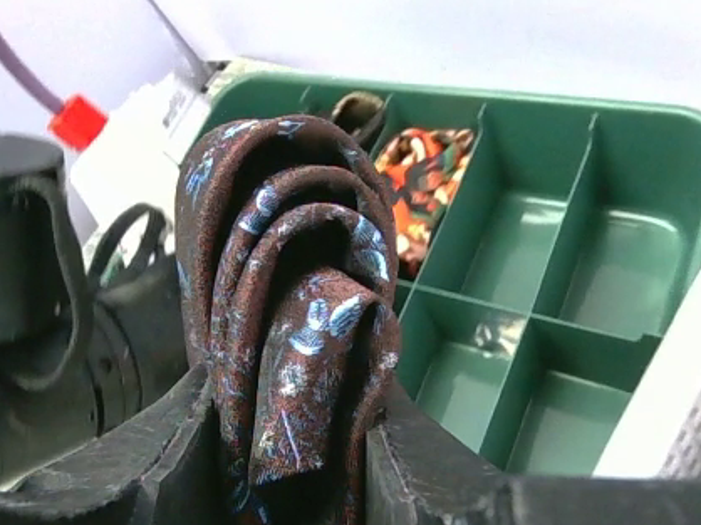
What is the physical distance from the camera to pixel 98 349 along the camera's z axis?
23.4cm

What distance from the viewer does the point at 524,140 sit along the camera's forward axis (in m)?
0.383

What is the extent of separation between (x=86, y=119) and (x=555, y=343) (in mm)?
242

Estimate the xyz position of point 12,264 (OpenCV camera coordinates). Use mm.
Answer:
(-101, 0, 191)

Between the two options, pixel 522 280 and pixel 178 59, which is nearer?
pixel 522 280

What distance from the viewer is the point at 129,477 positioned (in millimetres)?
74

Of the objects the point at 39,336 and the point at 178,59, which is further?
the point at 178,59

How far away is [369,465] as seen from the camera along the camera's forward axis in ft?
0.293

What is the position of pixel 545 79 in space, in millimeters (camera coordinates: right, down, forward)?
(120, -113, 416)

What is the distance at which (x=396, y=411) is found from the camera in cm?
10.3

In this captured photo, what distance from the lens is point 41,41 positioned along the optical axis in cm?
50.3

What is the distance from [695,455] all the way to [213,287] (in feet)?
0.719

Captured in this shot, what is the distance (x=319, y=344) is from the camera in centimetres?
9.2

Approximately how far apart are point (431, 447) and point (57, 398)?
174 mm

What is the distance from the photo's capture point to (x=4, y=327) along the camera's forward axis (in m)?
0.196

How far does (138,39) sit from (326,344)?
0.559 m

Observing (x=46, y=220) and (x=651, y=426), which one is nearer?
(x=46, y=220)
